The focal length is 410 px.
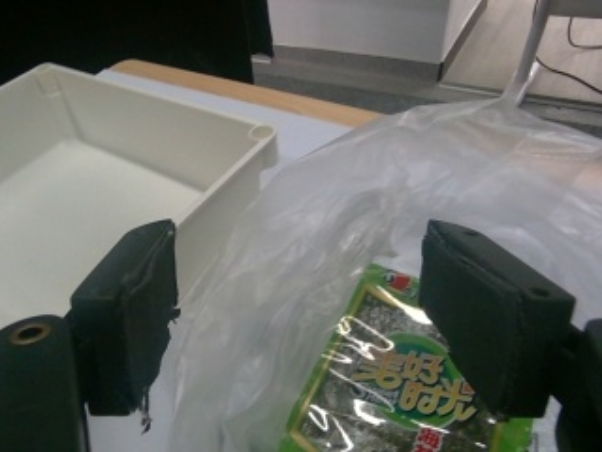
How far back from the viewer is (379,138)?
25.0 cm

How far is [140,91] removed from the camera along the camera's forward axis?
1.081ft

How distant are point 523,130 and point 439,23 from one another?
1.527m

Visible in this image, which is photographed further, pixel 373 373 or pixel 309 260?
pixel 309 260

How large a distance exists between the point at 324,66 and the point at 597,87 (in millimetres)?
1023

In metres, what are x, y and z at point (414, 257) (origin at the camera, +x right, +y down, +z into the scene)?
(0.077, 0.021, 0.286)

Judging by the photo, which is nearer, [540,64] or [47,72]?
[47,72]

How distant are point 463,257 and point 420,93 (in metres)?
1.683

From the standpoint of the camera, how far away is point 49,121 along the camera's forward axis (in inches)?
16.09

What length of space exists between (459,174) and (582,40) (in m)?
1.992

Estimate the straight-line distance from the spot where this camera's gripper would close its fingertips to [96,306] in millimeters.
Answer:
59

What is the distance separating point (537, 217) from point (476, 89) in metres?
1.540

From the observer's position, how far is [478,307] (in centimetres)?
8.1

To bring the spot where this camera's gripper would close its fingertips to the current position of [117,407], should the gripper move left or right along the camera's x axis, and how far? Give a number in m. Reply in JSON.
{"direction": "left", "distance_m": 0.031}

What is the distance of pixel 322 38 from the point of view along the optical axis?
5.922ft

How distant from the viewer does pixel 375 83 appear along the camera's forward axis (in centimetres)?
171.8

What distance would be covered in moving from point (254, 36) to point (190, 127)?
176.4cm

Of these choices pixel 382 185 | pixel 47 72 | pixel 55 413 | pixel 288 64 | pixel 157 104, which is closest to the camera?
pixel 55 413

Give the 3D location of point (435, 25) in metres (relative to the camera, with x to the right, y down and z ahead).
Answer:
(0.492, -0.739, 1.548)

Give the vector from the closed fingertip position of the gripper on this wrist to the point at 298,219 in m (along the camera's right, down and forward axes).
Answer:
(-0.001, -0.010, 0.139)

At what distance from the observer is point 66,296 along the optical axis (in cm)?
29.1

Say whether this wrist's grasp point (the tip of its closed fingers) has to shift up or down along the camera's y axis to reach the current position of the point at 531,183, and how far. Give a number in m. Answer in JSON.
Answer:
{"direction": "up", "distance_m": 0.030}

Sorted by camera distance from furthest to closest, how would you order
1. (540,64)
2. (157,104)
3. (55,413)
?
1. (540,64)
2. (157,104)
3. (55,413)

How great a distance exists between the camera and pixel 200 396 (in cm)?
22.2

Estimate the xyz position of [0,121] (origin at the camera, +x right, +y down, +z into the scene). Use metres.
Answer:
(-0.291, -0.101, 0.369)

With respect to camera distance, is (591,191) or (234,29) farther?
(234,29)

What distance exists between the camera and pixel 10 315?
0.919 feet
